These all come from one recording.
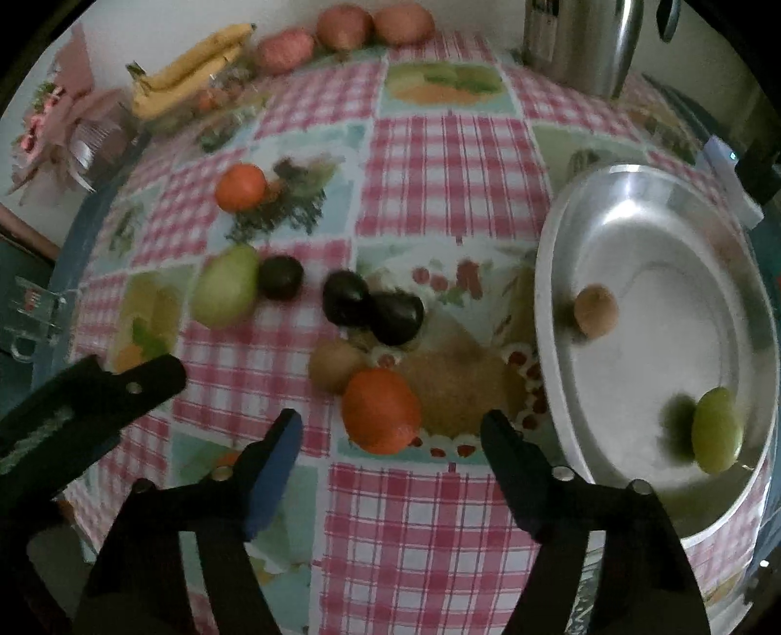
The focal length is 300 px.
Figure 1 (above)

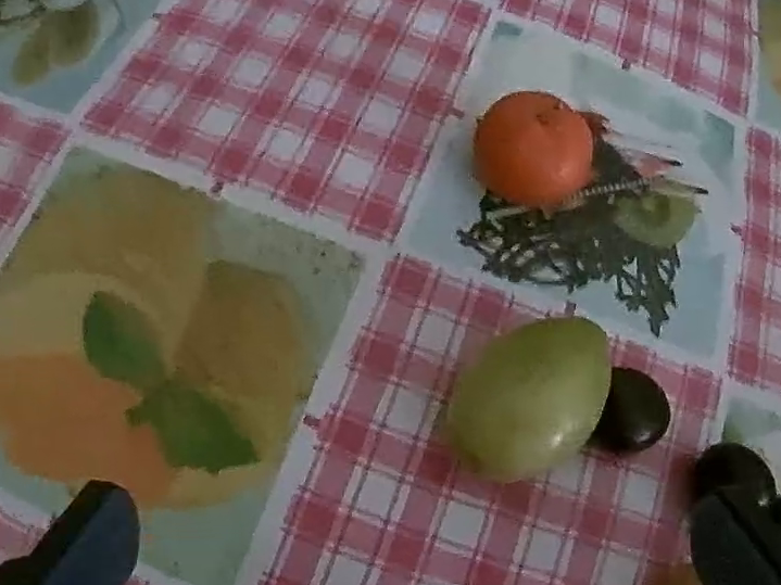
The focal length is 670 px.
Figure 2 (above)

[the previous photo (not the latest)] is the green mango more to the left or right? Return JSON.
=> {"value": "left"}
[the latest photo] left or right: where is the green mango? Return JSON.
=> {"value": "right"}
